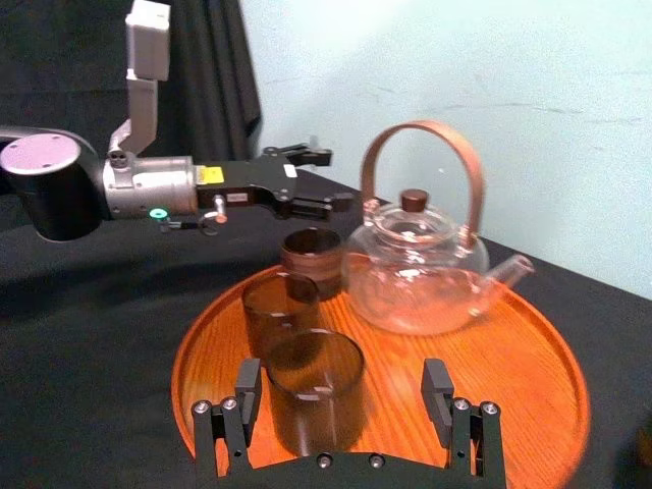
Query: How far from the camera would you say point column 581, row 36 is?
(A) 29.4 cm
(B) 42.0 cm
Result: B
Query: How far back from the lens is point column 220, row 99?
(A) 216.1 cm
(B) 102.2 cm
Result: B
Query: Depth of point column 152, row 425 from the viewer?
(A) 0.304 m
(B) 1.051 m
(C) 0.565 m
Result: A
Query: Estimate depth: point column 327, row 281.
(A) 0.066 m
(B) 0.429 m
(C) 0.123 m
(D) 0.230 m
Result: B
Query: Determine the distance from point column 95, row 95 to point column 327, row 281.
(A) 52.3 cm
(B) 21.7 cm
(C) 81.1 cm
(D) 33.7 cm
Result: C
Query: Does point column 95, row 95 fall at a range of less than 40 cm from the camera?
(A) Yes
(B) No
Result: B
